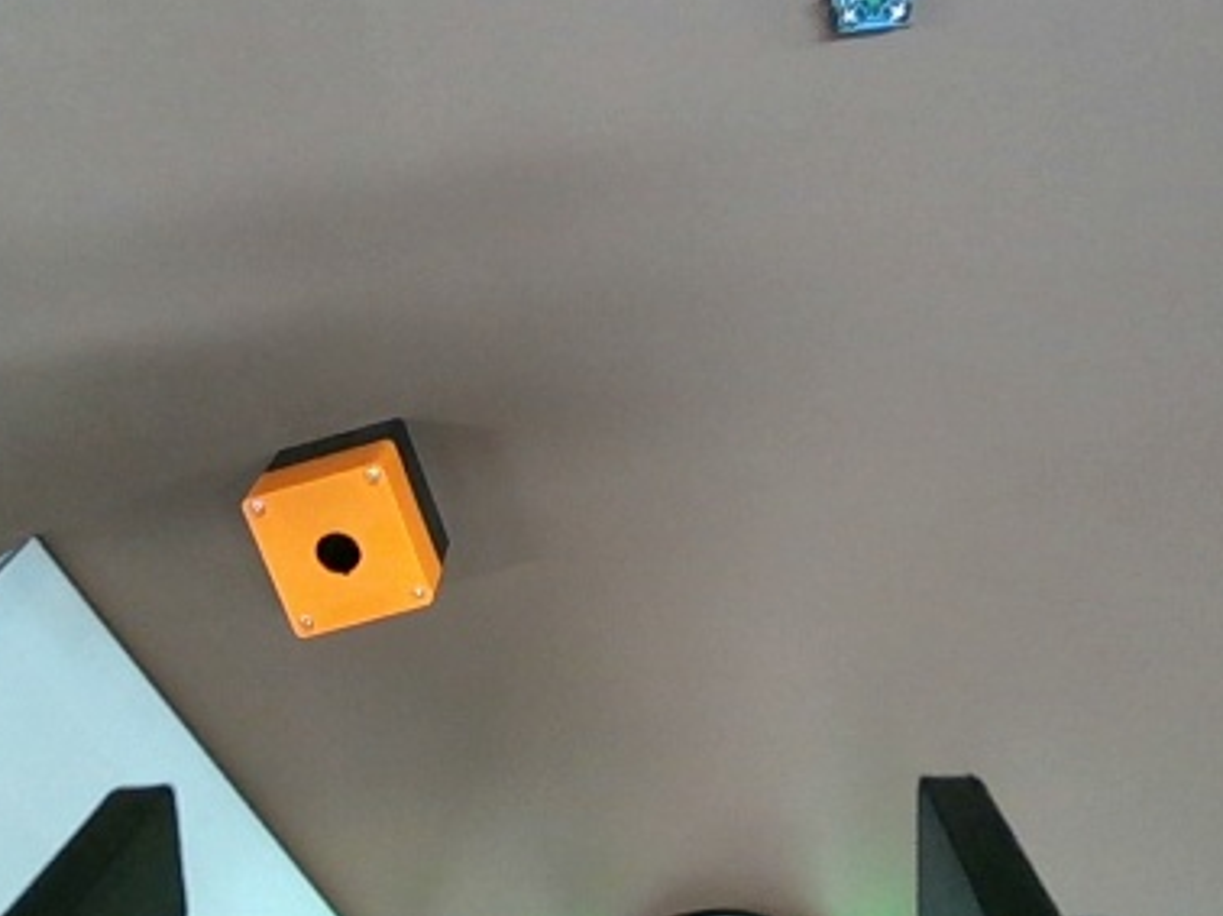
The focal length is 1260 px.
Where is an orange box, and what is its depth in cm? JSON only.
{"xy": [341, 513], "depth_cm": 59.1}
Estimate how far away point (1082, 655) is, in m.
0.686
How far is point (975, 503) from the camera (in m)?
0.658
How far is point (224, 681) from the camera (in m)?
0.688
